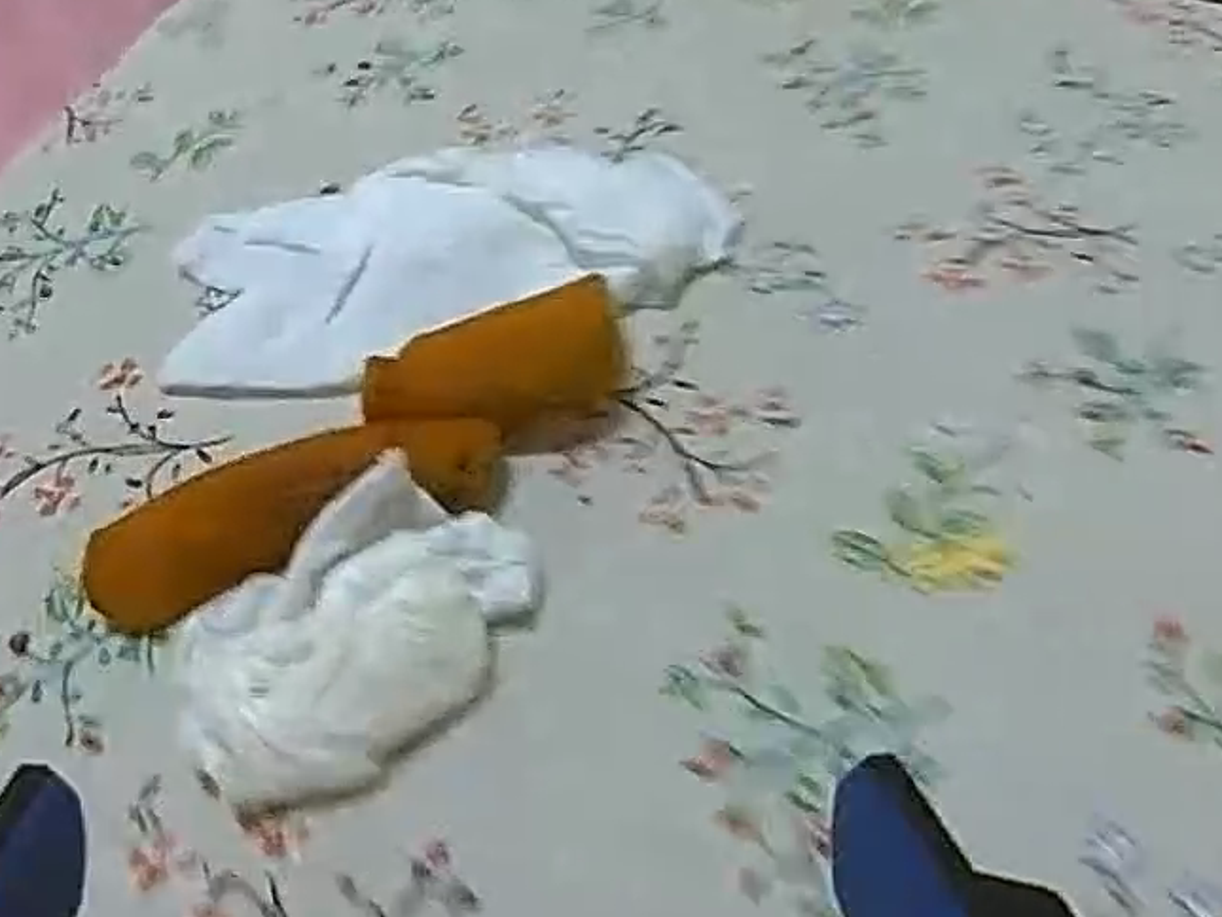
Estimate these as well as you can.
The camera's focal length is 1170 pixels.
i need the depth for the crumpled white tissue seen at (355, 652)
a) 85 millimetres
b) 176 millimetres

b

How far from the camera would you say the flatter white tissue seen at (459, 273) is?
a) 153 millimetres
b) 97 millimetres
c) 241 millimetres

c

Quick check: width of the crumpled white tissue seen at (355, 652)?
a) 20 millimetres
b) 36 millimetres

b

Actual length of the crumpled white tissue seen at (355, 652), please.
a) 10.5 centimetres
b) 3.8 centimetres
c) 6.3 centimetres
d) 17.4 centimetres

c

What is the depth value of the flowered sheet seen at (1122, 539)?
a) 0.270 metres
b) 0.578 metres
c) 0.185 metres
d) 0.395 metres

c

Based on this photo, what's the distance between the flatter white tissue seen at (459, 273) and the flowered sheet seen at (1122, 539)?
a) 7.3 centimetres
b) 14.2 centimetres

b

